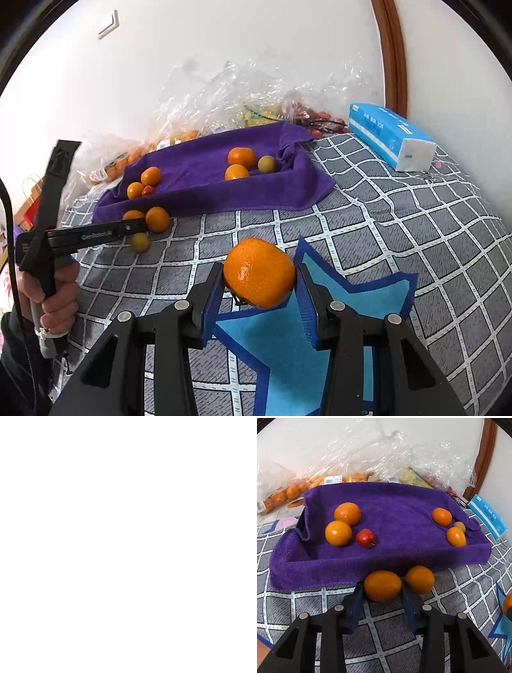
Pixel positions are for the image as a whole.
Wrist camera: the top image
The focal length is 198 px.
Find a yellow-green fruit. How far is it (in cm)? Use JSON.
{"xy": [140, 242], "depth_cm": 20.1}
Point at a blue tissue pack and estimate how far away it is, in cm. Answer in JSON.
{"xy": [390, 134], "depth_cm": 21.2}
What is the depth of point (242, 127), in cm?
36.5
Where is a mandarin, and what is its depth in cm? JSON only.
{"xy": [258, 272], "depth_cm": 9.7}
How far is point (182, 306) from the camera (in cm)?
7.2
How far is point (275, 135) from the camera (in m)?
0.346
